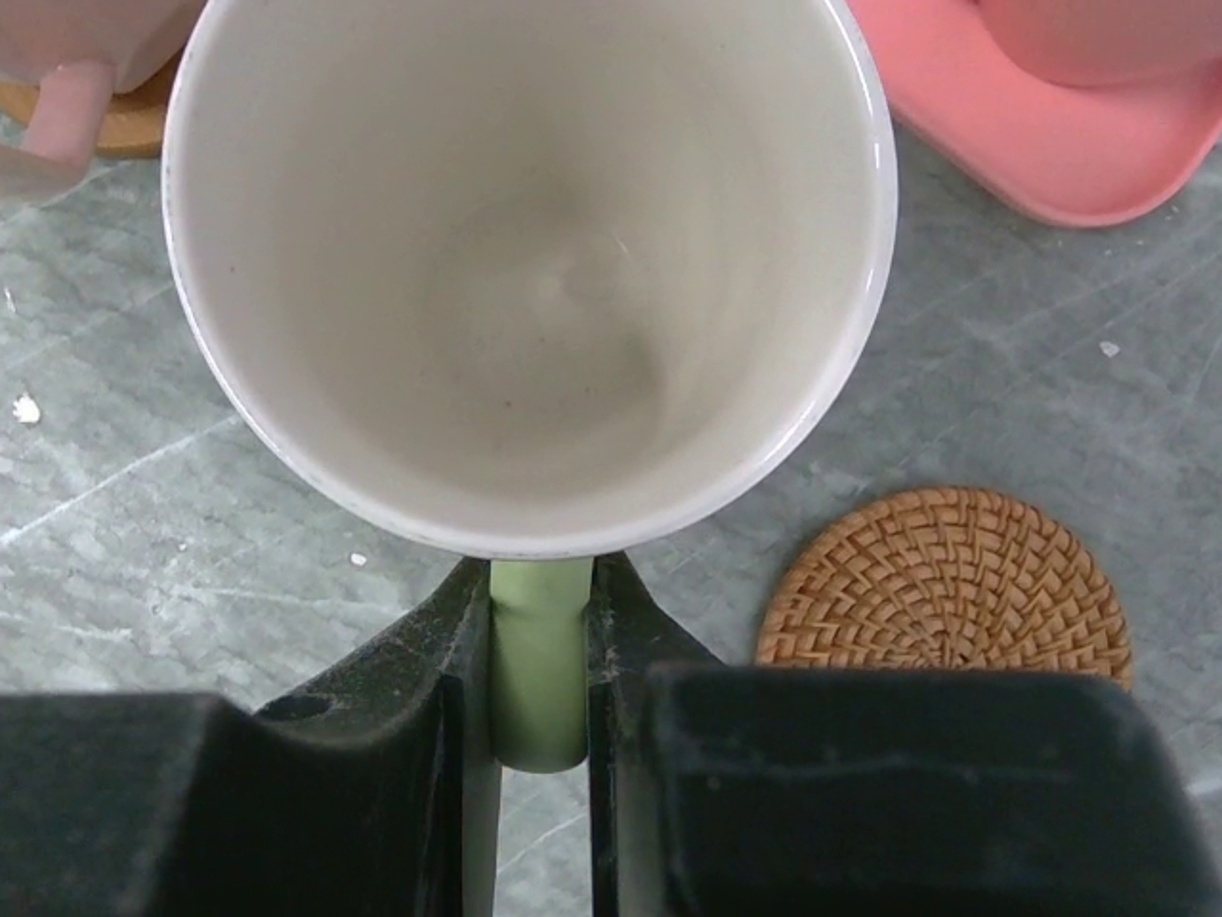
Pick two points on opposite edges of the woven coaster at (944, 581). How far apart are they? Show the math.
True span ≈ 9.2 cm
Edge pixels: (788, 571), (1114, 592)
Apparent span = √((1114 - 788)² + (592 - 571)²) = 327 px
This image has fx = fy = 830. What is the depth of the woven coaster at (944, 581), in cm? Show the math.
Distance from the camera = focal length · true span / apparent span = 830 · 9.2 / 327 = 23.4 cm
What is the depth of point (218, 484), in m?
0.225
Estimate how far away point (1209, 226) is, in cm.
23.2
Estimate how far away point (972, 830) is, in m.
0.030
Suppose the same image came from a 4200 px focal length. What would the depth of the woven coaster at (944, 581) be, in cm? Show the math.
Distance from the camera = focal length · true span / apparent span = 4200 · 9.2 / 327 = 118.2 cm
